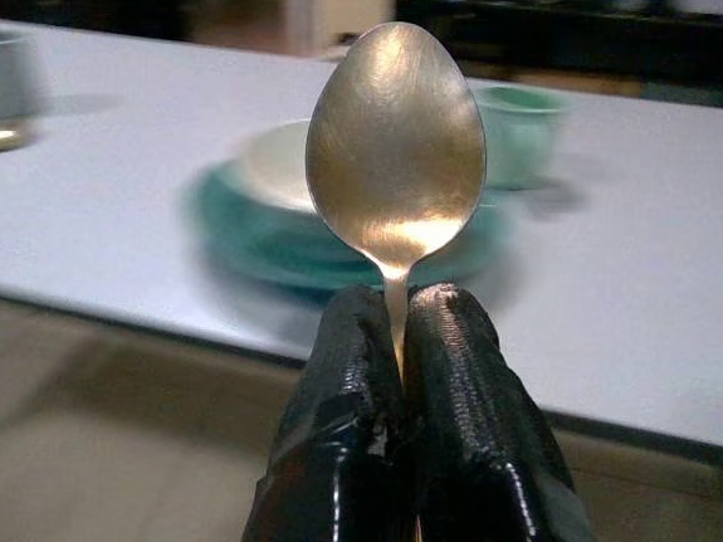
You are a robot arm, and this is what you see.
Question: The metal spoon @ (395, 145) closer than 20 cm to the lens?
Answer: Yes

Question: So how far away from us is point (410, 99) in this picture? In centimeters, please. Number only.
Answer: 11.5

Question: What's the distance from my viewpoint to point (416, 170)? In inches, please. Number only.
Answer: 4.6

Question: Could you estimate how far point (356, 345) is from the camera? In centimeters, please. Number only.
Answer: 6.9

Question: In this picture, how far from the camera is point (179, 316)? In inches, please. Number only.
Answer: 11.4

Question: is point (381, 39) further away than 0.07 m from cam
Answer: Yes

